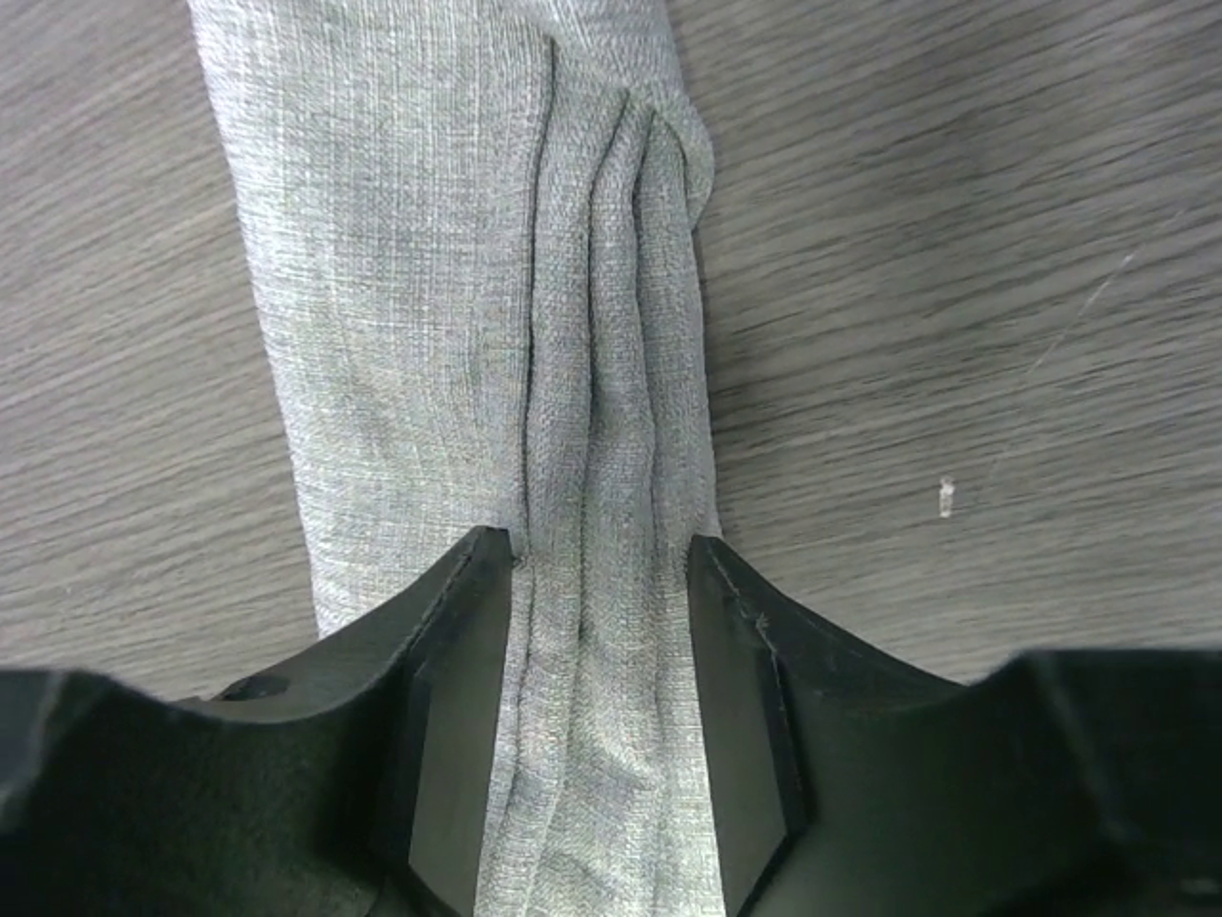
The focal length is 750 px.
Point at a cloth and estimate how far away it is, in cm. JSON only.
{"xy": [472, 180], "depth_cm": 14.0}
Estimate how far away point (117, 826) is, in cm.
3.5
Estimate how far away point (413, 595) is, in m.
0.110
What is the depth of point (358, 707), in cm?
6.4
